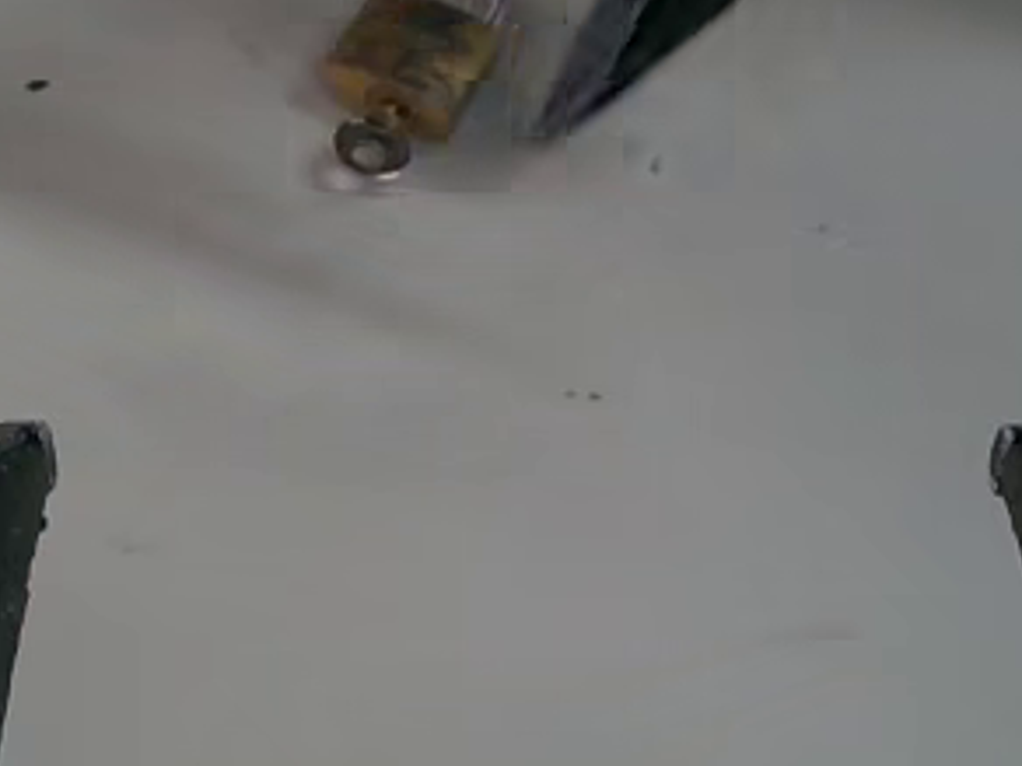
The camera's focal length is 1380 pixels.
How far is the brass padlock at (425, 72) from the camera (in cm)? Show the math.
Actual size ≈ 2.4 cm
Endpoints: (350, 21), (466, 100)
Size in pixels = √((466 - 350)² + (100 - 21)²) = 140 px
Distance from the camera = focal length · actual size / size in pixels = 1380 · 2.4 / 140 = 23.7 cm
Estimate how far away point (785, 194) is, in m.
0.229
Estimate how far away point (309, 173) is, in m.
0.218
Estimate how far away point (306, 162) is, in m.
0.219
